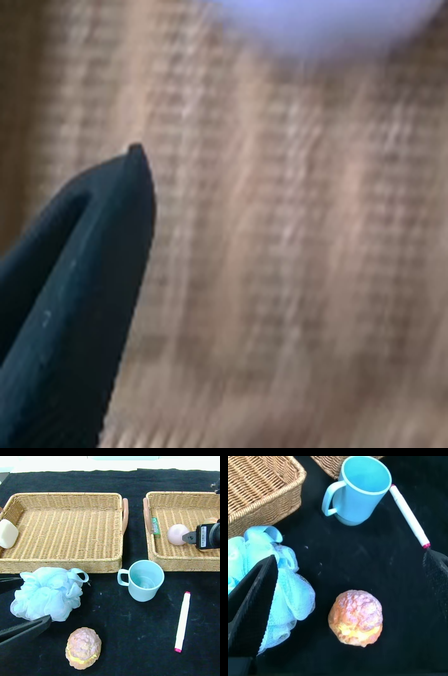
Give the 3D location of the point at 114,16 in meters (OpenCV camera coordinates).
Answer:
(-0.027, -0.054, 0.224)

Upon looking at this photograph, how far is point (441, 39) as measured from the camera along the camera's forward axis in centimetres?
21.2

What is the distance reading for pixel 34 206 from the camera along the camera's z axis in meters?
0.225

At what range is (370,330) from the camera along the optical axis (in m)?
0.211

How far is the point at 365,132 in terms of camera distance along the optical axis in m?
0.214

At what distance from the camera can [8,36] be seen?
0.227 m

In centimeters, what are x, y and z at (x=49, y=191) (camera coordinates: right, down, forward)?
(-4.3, -0.9, 22.5)

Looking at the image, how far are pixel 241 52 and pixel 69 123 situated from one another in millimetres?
48

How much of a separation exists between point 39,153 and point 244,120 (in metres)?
0.054

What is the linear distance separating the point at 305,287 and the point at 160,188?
0.046m

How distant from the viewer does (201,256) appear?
0.219m

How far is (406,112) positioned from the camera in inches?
8.37

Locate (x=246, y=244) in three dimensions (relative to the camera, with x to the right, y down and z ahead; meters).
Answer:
(0.007, 0.005, 0.217)

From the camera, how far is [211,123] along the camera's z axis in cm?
22.0

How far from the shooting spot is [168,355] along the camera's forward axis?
218mm
